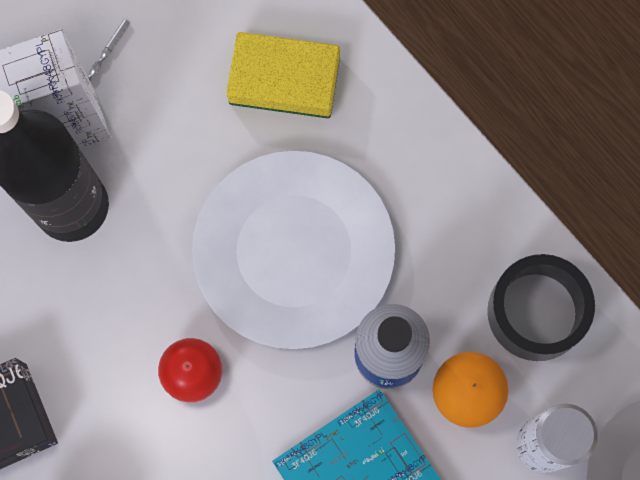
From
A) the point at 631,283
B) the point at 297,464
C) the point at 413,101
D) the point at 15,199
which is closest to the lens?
the point at 15,199

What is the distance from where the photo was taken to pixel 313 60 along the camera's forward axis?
1302mm

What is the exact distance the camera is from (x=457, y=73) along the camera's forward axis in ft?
6.65

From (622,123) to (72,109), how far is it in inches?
41.65

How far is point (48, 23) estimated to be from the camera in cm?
134.8

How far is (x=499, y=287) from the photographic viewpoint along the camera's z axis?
123.2cm

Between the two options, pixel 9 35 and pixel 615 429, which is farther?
pixel 9 35

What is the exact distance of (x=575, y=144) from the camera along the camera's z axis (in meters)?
2.00

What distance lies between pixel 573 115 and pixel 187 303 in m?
0.93

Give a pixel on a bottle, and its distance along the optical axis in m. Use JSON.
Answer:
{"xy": [49, 174], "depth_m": 1.106}

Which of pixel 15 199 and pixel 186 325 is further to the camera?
pixel 186 325

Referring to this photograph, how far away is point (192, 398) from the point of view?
122.0 centimetres

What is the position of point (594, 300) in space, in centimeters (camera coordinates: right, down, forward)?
(25.9, 5.7, 122.8)

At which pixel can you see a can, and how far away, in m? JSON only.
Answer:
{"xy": [557, 438], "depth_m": 1.114}

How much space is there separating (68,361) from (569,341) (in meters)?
0.48

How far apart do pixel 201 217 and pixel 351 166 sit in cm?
16.0

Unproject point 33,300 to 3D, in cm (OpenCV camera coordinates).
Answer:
(-28.3, 6.0, 128.3)

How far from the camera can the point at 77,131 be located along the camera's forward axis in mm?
1271

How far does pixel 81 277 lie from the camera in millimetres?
1288
